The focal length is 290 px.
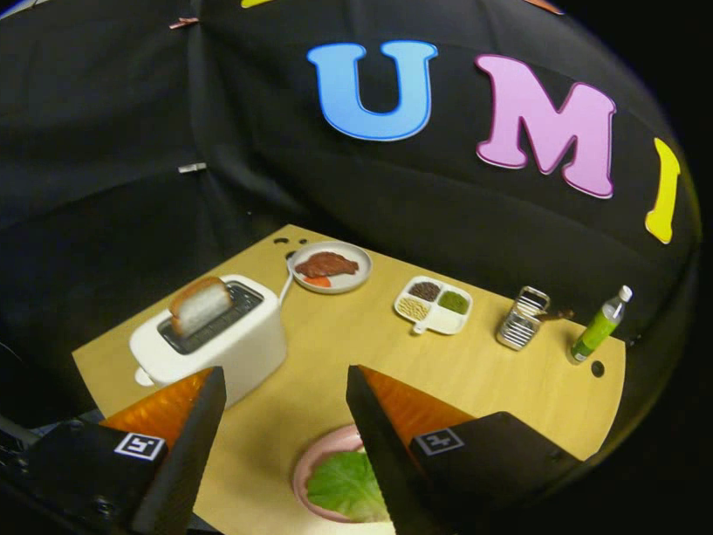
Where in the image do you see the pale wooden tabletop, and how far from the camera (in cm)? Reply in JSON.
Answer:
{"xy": [332, 354], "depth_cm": 48.9}

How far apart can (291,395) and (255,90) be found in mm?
911

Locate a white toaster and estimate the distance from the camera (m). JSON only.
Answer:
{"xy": [236, 345], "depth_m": 0.322}

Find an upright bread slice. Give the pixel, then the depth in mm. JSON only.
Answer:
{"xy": [198, 305], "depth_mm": 306}

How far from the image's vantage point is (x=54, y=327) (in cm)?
50.4

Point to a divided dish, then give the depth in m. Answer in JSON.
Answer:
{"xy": [432, 305], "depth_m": 0.591}

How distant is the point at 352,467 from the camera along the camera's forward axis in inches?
11.02

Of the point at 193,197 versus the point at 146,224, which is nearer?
the point at 146,224

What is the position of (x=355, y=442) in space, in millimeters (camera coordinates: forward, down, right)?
(327, 276, 16)

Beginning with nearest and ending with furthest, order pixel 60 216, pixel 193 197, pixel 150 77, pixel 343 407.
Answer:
pixel 343 407, pixel 60 216, pixel 150 77, pixel 193 197

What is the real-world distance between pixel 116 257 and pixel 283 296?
611mm

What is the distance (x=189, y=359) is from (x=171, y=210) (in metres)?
0.79

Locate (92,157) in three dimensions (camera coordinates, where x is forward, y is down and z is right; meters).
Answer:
(0.497, -0.376, -0.734)

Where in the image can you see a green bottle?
[596, 329]

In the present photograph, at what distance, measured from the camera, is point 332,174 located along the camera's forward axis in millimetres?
755

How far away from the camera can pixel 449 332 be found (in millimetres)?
529

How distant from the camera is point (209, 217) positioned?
965 millimetres

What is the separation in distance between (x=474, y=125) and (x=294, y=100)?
47.8 centimetres

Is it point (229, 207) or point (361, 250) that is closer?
point (361, 250)

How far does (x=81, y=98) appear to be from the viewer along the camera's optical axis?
367mm

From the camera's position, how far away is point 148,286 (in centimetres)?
80.8

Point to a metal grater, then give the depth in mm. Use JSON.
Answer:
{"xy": [522, 319], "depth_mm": 496}

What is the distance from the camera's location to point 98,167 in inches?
20.78
